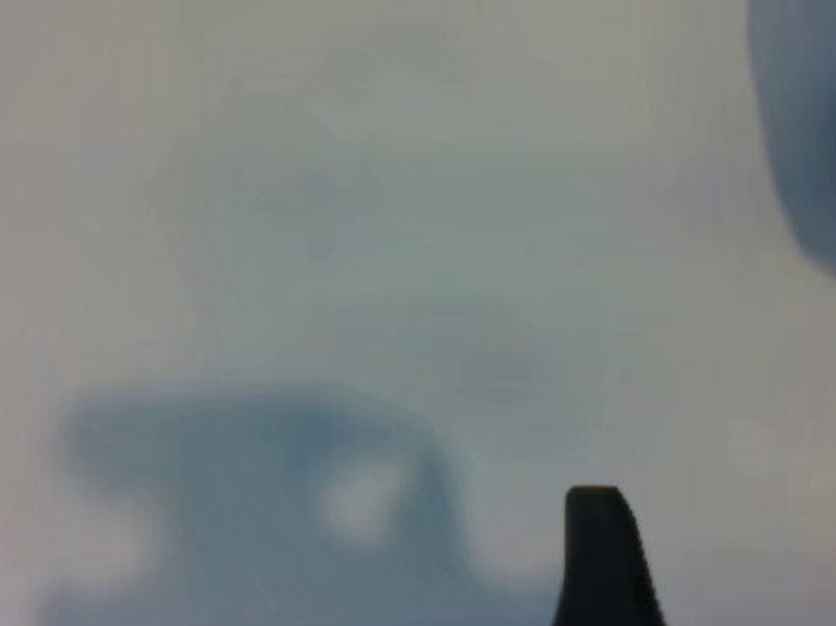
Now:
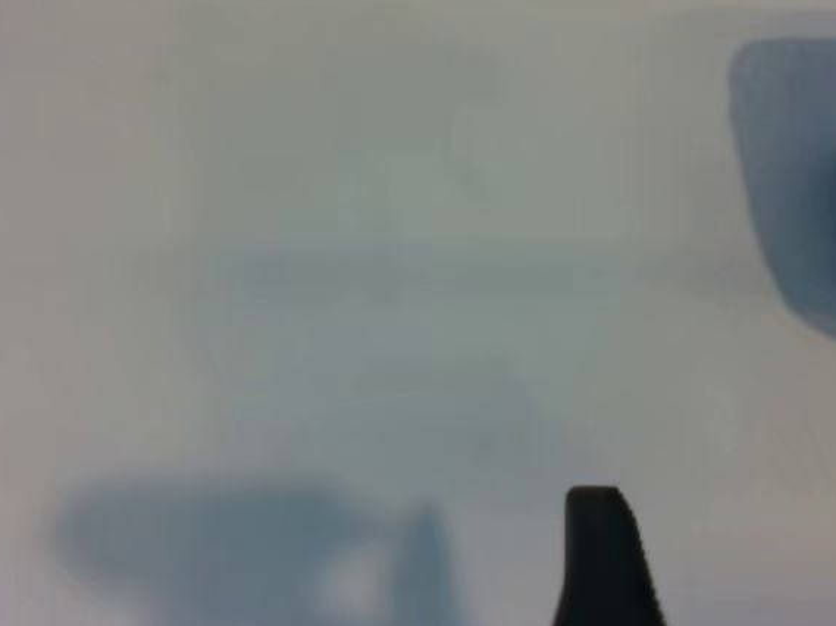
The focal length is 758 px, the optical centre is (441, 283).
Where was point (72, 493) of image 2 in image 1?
[57, 443]
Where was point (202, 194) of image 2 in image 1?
[181, 118]
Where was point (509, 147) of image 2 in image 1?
[516, 64]
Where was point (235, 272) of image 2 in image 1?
[220, 206]
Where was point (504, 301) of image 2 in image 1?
[509, 238]
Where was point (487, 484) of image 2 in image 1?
[488, 434]
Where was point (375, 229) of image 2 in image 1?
[370, 158]
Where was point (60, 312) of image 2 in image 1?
[35, 249]
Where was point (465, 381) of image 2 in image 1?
[466, 325]
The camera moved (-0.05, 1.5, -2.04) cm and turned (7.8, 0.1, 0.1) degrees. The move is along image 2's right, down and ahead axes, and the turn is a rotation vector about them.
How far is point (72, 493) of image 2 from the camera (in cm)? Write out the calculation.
Match in image 1: (57, 443)
Lens distortion: small
Without the rotation = (57, 443) rotated by (-7.8, -0.1, -0.1) degrees = (41, 556)
Parallax in y = 556 - 493 = 63 px
Pixels from centre = 556 - 283 = 273 px
Depth = (focal length × move down - pixels from centre × move ahead) / parallax = (758 × 1.5 - 273 × (-2.04)) / 63 = (1137 - (-556.92)) / 63 = 1693.92 / 63 = 26.9 cm
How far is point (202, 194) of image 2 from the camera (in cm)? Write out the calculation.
Match in image 1: (181, 118)
Lens distortion: small
Without the rotation = (181, 118) rotated by (-7.8, -0.1, -0.1) degrees = (185, 224)
Parallax in y = 224 - 194 = 30 px
Pixels from centre = 224 - 283 = -59 px
Depth = (focal length × move down - pixels from centre × move ahead) / parallax = (758 × 1.5 - (-59) × (-2.04)) / 30 = (1137 - 120.36) / 30 = 1016.64 / 30 = 33.9 cm
